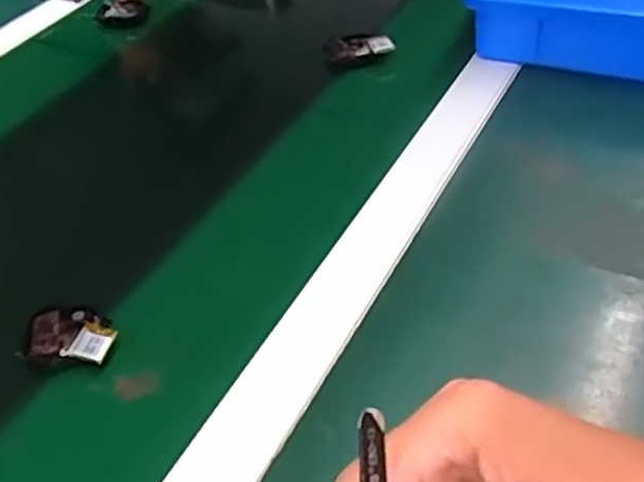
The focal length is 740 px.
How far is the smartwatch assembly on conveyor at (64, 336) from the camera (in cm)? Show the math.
Edge pixels: (25, 334), (117, 337)
Physical span ≈ 5.2 cm
Span in the image = √((117 - 25)² + (337 - 334)²) = 92 px
Depth = focal length × physical span / span in the image = 740 × 5.2 / 92 = 41.8 cm
